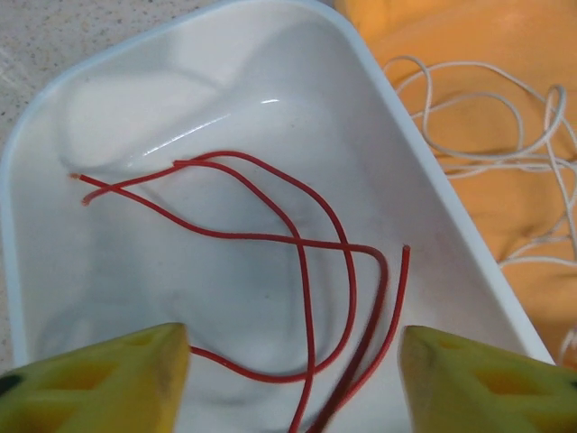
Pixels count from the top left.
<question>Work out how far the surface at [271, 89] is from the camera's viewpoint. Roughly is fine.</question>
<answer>20 cm</answer>
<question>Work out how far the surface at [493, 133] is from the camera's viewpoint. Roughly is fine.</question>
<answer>19 cm</answer>
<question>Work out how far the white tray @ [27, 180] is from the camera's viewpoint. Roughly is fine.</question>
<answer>15 cm</answer>
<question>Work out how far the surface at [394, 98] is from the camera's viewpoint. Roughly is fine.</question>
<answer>13 cm</answer>
